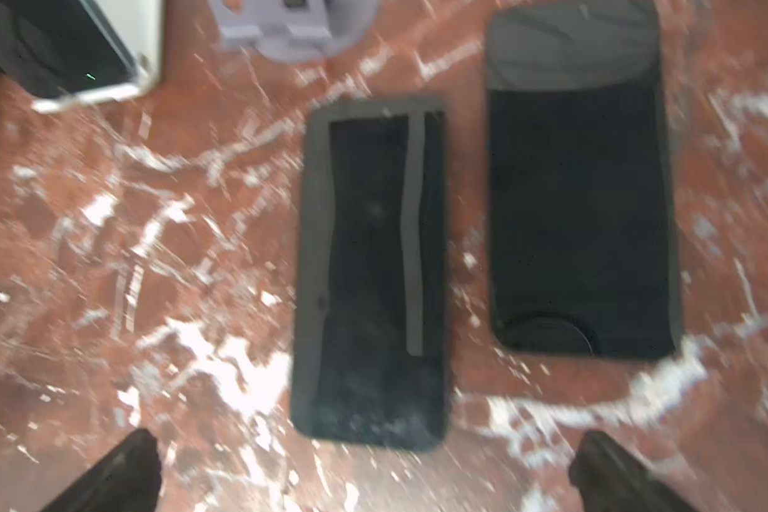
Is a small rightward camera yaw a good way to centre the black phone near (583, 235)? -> Yes.
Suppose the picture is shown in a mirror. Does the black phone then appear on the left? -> Yes.
